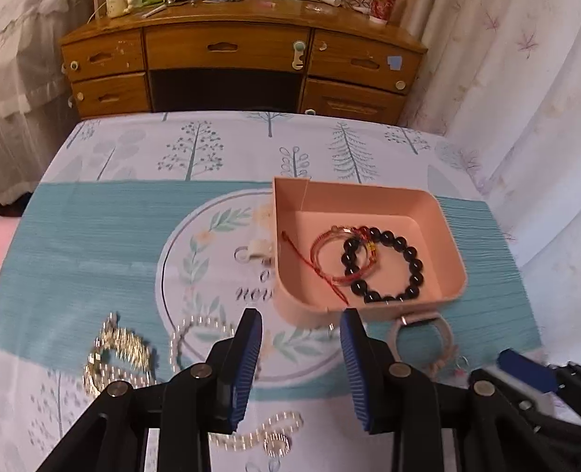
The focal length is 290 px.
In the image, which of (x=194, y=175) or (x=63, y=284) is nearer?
(x=63, y=284)

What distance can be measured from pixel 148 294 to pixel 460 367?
0.30 metres

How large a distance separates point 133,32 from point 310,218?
0.81 metres

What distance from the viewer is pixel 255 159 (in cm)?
34.9

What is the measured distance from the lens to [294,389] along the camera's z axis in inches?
8.04

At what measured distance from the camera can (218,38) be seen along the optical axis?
651 mm

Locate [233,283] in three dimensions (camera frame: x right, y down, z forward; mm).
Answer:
(-51, 43, 252)

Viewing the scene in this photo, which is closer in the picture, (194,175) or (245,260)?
(245,260)

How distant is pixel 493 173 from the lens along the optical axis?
476 millimetres

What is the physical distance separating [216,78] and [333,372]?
2.769ft

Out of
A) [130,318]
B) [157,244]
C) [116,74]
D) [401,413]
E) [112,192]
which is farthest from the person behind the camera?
[116,74]

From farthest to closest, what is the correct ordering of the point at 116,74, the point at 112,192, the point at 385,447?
the point at 116,74 → the point at 112,192 → the point at 385,447

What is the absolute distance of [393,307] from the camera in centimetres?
20.8

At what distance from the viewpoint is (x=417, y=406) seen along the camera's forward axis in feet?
0.20

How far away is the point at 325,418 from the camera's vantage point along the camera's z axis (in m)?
0.19

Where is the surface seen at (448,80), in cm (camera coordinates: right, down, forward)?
(41.7, -42.0, 60.2)

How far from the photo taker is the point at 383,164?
0.38 metres

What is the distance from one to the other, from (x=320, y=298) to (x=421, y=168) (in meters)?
0.26

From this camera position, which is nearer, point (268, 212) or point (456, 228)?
point (268, 212)

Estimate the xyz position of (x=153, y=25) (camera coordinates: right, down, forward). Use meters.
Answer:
(-0.399, -0.600, 0.587)

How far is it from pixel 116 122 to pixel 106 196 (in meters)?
0.17

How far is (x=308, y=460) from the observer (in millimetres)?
170

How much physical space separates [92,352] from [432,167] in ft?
1.58
